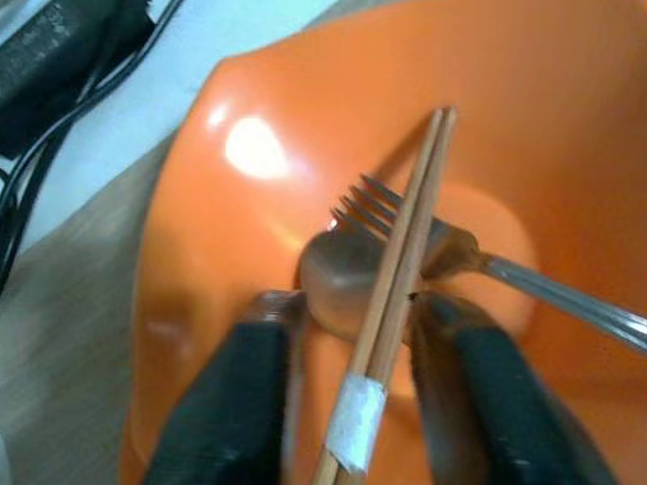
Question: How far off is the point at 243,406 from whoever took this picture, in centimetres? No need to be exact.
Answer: 6 centimetres.

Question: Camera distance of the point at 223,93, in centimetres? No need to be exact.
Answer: 20 centimetres.

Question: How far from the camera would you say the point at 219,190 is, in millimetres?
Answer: 195 millimetres.

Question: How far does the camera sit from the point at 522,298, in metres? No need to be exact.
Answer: 0.18 metres.

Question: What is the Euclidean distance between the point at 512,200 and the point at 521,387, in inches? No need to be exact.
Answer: 6 inches.

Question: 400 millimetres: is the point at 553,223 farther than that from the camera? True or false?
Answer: False.

